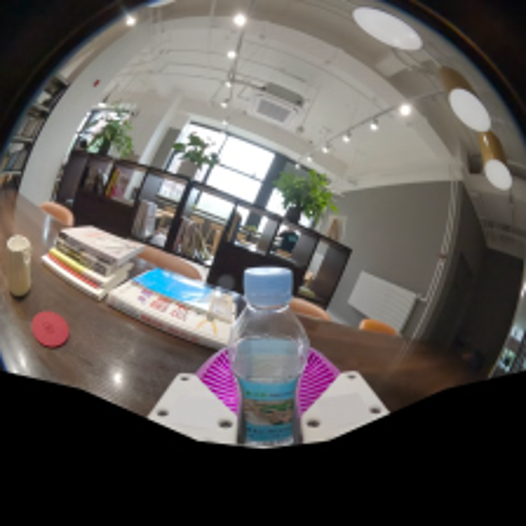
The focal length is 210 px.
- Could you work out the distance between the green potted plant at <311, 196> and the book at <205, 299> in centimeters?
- 147.0 centimetres
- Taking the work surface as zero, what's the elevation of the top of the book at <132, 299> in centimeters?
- 2.9 centimetres
